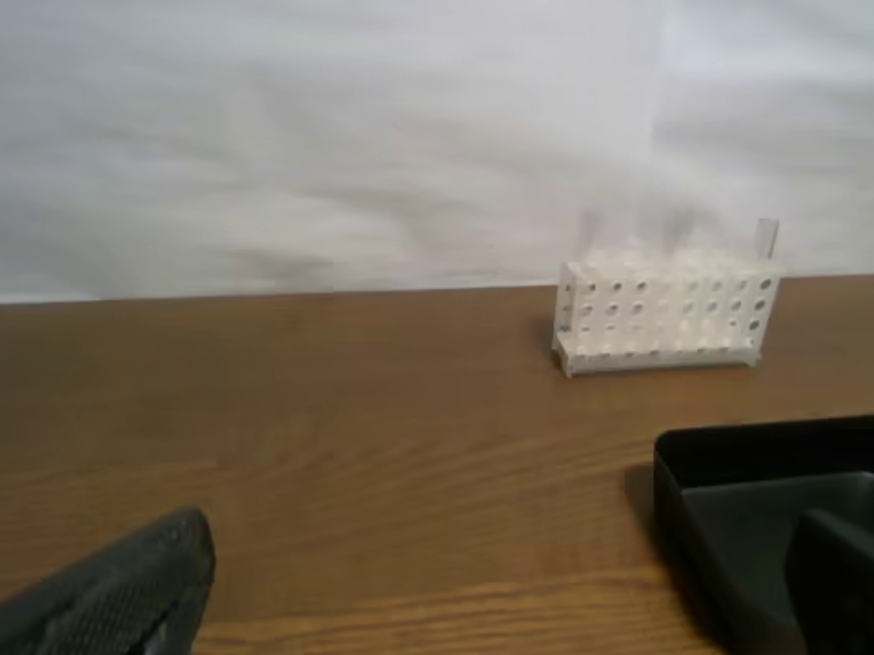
Tell me the along-axis distance from the gripper's tips to the black tray at <862, 466>.
Estimated 9.7 inches.
Could you tell me how far to the left or right the black tray at <862, 466> is from the fingers?
Estimate: 9.4 inches to the right.
